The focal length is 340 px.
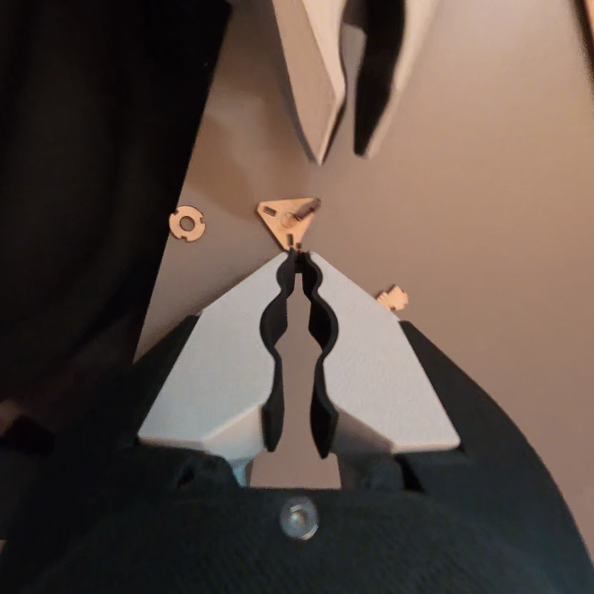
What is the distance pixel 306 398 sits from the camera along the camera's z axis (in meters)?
0.210

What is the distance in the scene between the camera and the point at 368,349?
0.279 ft

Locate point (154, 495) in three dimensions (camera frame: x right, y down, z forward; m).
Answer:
(-0.023, 0.033, 0.057)

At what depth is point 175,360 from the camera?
0.082 meters

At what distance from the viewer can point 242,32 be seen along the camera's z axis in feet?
0.462

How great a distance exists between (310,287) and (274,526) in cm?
8.6

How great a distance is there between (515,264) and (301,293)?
0.120 m

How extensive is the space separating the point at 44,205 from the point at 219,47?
4.04 inches

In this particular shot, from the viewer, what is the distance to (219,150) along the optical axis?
15.7 cm

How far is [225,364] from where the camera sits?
3.18 inches

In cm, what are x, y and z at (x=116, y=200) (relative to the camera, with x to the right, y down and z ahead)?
(-8.8, -4.7, 16.3)

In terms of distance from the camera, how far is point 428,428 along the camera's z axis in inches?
2.65

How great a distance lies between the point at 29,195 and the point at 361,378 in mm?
154

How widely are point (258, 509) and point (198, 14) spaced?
17.8cm

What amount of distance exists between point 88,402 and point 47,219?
18.8cm

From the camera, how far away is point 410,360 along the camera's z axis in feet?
0.269

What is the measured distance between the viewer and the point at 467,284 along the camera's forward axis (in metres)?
0.189

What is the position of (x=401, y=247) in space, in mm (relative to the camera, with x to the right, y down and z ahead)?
(56, -27, 179)
